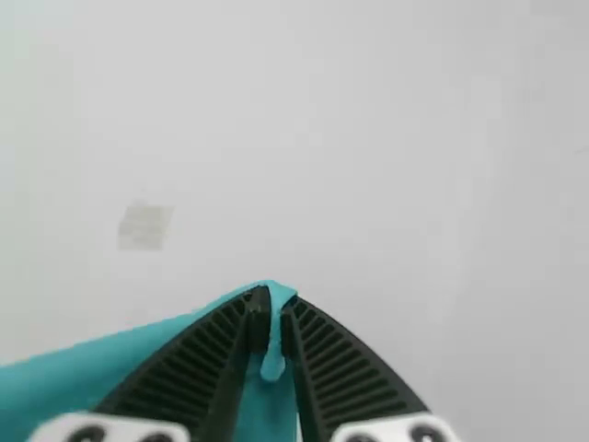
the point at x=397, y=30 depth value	19.0 inches
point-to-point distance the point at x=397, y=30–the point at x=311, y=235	10.2 inches
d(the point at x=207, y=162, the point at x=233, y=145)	1.7 inches
